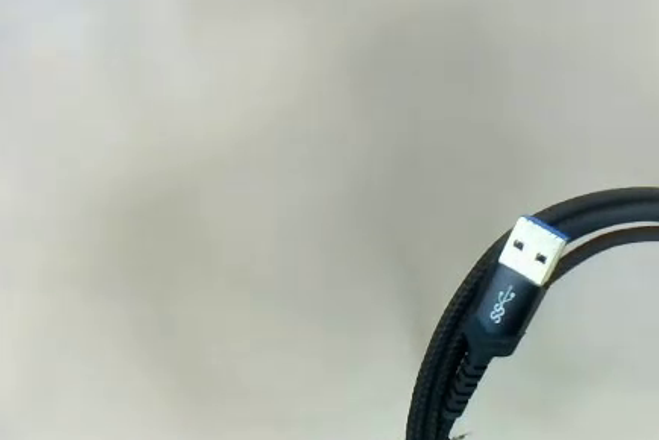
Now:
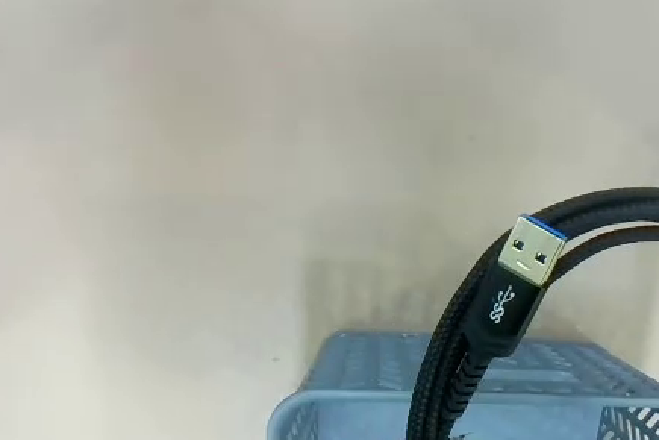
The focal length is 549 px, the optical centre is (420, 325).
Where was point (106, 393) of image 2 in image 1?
out of view
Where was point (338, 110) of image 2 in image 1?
out of view
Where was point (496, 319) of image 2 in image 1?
moved
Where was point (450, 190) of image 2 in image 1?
out of view
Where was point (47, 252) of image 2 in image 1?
out of view
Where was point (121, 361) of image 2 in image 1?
out of view
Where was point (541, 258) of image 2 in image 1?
moved
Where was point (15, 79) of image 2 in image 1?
out of view
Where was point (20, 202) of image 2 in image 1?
out of view
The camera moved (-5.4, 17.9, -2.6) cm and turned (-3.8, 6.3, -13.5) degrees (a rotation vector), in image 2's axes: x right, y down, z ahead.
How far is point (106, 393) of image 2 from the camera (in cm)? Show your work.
Same point in image 1: out of view, so can't triangulate
Depth ≈ 34.6 cm
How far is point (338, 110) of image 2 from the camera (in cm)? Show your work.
Same point in image 1: out of view, so can't triangulate
Depth ≈ 31.1 cm
